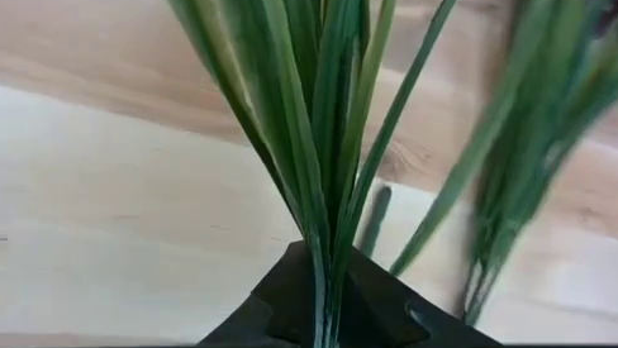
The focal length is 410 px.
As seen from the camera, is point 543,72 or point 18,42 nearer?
point 18,42

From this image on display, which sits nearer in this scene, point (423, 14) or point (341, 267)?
point (341, 267)

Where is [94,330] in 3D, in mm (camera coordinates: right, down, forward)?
(-89, 65, 161)

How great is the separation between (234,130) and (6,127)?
0.078m

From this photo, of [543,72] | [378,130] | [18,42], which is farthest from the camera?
[543,72]

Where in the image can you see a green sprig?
(319,111)

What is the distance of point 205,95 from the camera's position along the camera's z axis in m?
0.151

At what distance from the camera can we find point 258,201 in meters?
0.168

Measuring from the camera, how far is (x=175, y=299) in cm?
16.8

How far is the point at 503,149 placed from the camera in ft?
0.652

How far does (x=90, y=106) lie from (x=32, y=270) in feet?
0.220

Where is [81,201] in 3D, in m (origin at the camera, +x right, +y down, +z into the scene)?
(-0.085, 0.010, 0.147)

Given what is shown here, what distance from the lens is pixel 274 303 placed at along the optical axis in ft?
0.232

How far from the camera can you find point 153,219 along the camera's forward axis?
15.7cm

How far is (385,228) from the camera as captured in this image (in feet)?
0.626

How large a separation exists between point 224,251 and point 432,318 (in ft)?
0.385

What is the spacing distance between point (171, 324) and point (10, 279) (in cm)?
6.4

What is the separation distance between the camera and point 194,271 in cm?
16.8
